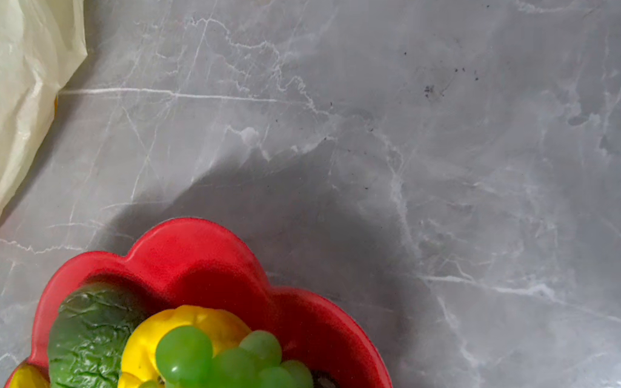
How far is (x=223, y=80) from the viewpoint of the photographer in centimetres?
26.2

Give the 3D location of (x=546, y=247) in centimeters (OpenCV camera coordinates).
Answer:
(10.7, 2.3, 18.3)

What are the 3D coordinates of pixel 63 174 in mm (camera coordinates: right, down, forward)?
(-183, -12, 309)

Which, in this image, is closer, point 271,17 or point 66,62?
point 271,17

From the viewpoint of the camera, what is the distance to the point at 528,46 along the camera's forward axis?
19.7 centimetres

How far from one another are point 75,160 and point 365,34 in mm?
224

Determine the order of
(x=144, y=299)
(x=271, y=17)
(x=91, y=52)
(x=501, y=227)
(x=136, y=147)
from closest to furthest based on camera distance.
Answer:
(x=501, y=227) < (x=144, y=299) < (x=271, y=17) < (x=136, y=147) < (x=91, y=52)

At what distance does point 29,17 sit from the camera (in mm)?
248

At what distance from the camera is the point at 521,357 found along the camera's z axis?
0.593 ft

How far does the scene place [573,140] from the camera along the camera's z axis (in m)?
0.18

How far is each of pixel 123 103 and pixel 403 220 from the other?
0.21 m

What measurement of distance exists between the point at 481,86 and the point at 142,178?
214 millimetres

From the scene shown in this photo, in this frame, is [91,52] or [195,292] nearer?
[195,292]

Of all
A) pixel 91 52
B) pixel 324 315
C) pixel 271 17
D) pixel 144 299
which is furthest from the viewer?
pixel 91 52

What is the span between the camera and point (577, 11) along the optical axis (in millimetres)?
190

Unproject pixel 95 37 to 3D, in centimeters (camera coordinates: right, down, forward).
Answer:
(-15.7, -10.6, 31.1)

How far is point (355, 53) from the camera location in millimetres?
230

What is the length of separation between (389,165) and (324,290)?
0.07 metres

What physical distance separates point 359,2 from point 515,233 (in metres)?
0.14

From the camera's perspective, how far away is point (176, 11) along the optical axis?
28.3 centimetres

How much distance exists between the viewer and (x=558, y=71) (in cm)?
19.0

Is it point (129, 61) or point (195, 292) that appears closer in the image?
point (195, 292)

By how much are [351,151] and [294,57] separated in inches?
2.54
